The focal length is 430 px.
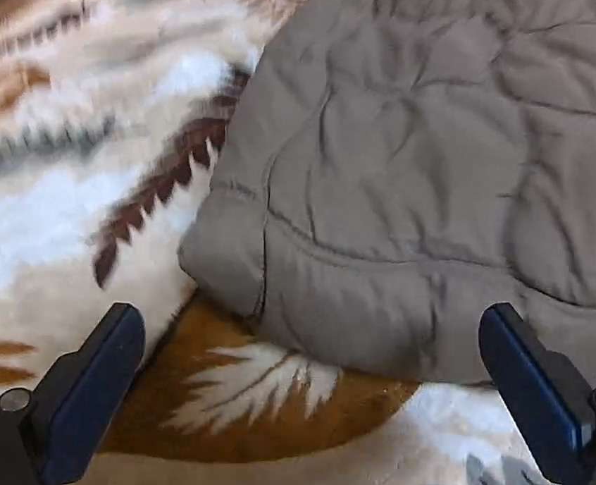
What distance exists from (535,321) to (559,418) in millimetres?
79

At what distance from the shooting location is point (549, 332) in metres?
0.137

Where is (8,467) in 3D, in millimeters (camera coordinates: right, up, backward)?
(-48, -39, -53)

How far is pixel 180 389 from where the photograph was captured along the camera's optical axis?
178 mm

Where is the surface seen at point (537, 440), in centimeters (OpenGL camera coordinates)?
(4.9, -4.3, -7.4)

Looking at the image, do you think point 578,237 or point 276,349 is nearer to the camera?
point 578,237

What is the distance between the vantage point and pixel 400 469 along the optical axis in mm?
159

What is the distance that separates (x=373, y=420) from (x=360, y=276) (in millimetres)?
72

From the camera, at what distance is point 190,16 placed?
0.444 m

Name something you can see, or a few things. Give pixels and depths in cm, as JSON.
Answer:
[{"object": "leaf-patterned blanket", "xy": [32, 221], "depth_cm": 23.8}]

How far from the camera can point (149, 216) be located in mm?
241

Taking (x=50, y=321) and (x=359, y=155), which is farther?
(x=50, y=321)

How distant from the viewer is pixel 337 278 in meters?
0.147

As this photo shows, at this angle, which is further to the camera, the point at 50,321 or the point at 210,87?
the point at 210,87

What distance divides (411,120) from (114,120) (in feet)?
0.755

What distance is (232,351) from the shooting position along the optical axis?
19.3cm

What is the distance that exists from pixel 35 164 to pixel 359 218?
0.251 m

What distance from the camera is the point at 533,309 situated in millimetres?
138
